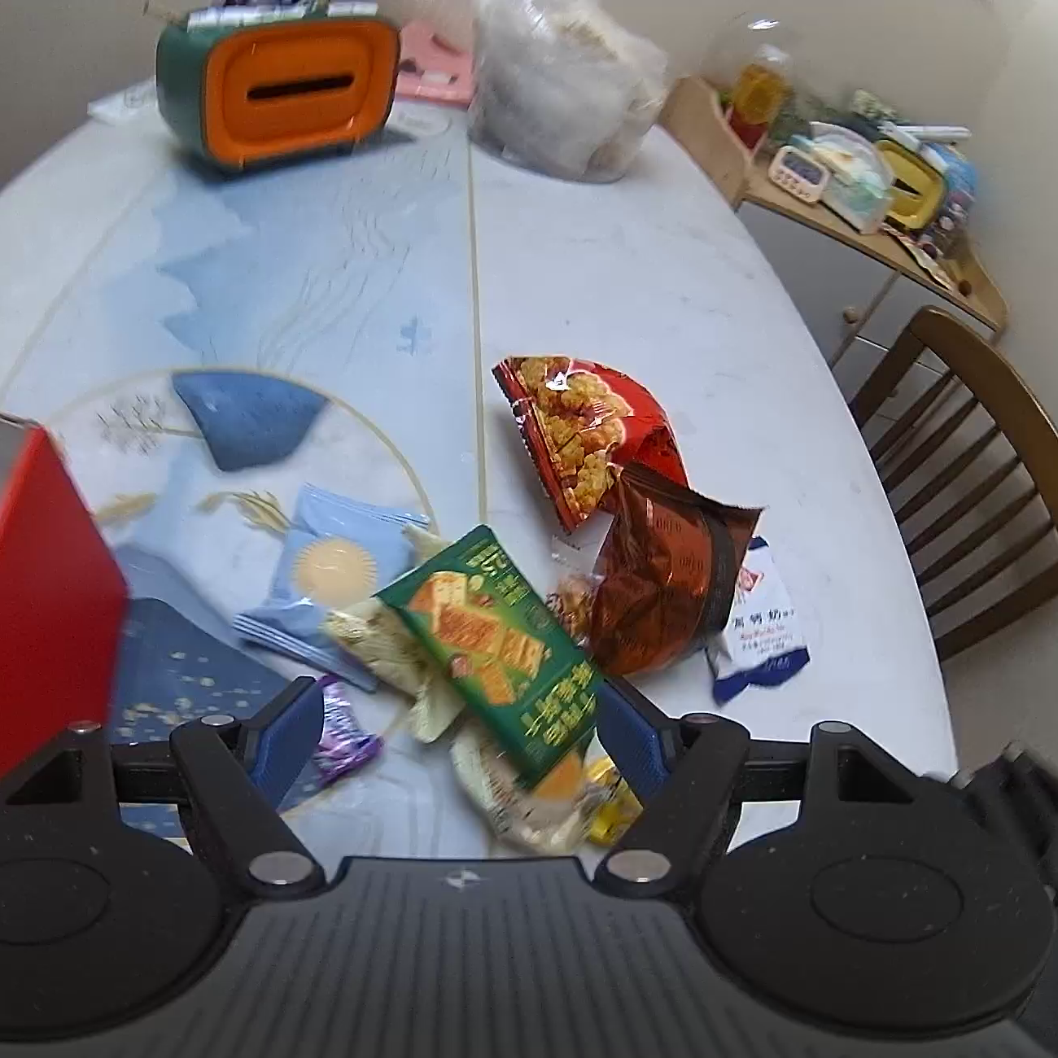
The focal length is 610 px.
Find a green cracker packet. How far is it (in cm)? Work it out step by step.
Position in the image: (500, 644)
Endpoints: (430, 558), (574, 744)
Size in the image = √((574 − 430)² + (744 − 558)²) = 235 px
Physical size ≈ 8.3 cm
Distance from the camera = focal length × physical size / size in the image = 610 × 8.3 / 235 = 21.5 cm
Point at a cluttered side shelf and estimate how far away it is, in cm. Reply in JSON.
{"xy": [866, 186], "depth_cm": 59.0}
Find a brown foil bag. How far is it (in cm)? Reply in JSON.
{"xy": [662, 586], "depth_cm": 22.1}
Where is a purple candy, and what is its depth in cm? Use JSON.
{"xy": [342, 729], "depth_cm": 22.2}
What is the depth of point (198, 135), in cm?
37.9
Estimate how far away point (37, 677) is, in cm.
15.3
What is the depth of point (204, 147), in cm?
38.8
